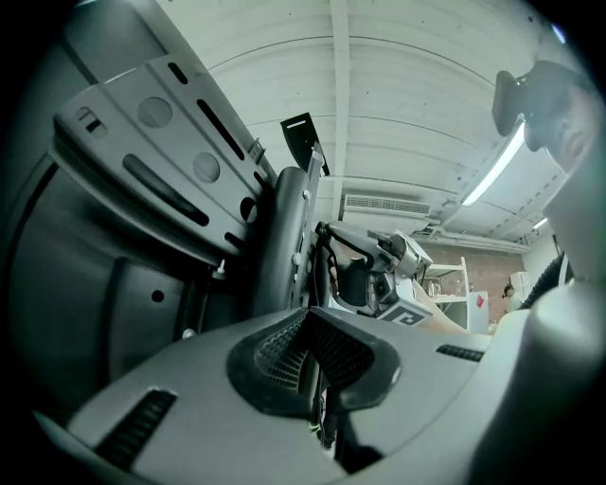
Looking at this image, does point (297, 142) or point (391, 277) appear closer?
point (391, 277)

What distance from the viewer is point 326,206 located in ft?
7.848

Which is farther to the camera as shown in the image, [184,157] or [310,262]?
[310,262]

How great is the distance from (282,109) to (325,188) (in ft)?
3.954

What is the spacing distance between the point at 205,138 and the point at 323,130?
1.642m

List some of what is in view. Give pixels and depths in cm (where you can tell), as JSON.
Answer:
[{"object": "thin dark cable", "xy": [319, 417]}, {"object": "pole", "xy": [280, 246], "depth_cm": 15.1}]

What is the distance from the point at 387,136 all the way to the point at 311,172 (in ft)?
4.979

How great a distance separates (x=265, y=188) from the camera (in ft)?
0.643

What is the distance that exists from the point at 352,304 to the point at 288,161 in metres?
1.979

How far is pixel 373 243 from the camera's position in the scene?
0.649ft

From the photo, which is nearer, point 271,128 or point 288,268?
point 288,268

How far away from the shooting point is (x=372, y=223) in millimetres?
2129

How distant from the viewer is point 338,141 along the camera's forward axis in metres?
1.253

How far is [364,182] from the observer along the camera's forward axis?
1707 mm

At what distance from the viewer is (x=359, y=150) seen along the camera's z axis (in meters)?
1.443

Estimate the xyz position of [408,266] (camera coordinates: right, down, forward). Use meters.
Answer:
(0.147, 0.039, 0.176)

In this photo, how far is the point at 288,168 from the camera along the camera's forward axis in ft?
0.652

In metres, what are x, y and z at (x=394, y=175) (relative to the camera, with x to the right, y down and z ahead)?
(1.179, -0.840, 1.623)
